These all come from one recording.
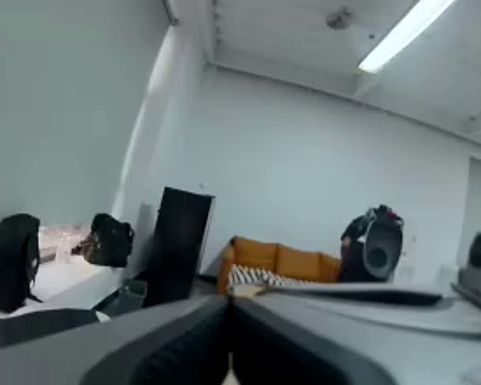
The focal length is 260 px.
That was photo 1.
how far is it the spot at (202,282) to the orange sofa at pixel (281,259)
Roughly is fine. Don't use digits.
Ninety-eight centimetres.
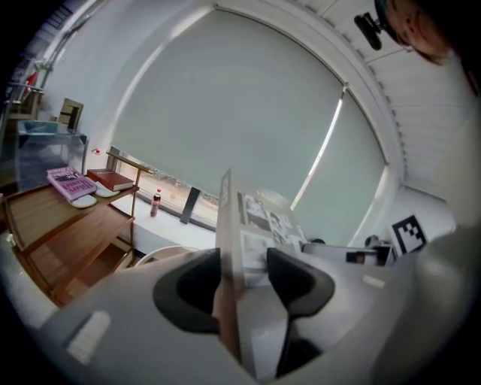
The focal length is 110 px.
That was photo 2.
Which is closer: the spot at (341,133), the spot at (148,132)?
The spot at (148,132).
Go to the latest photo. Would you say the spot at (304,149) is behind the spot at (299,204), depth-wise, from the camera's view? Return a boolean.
False
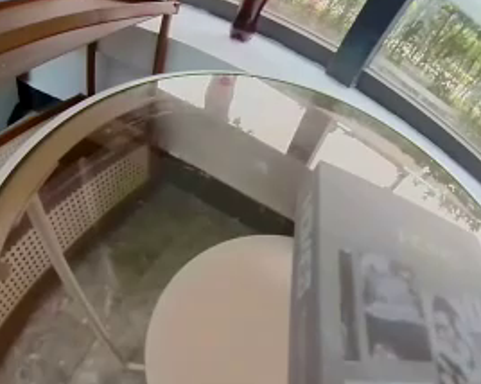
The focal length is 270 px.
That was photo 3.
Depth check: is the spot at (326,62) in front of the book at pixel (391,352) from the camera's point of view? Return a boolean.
False
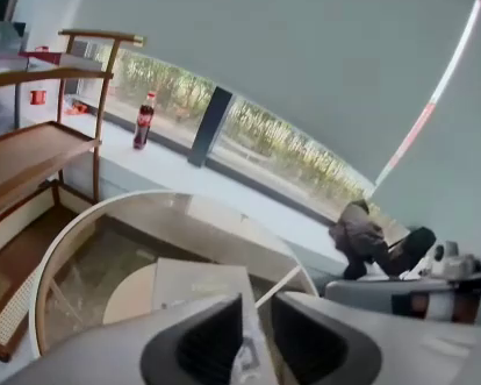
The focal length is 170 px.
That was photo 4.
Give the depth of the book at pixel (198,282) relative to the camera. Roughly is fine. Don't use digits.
Twenty-six centimetres.
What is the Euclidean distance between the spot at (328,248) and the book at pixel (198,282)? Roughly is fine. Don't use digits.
Seventy-two centimetres.
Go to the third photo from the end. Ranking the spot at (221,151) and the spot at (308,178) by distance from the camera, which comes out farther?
The spot at (308,178).
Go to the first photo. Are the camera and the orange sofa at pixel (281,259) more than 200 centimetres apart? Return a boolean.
True
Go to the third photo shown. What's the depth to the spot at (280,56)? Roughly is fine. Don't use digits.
Sixty-nine centimetres.
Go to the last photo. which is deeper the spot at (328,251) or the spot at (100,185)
The spot at (328,251).
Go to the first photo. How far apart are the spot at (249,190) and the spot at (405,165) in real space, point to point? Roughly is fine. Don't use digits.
Two hundred twenty centimetres.
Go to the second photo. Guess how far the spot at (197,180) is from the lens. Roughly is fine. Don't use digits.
Seventy-nine centimetres.
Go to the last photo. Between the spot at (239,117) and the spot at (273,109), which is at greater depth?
The spot at (239,117).
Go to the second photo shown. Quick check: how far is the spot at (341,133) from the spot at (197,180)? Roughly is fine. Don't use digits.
One hundred forty-seven centimetres.
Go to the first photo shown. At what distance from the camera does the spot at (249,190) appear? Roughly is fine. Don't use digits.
Three hundred nineteen centimetres.
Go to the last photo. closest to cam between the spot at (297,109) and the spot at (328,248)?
The spot at (297,109).
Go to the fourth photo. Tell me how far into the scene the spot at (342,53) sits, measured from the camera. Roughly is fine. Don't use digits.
Fifty-one centimetres.
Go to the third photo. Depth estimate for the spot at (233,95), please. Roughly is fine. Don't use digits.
Thirty-five centimetres.
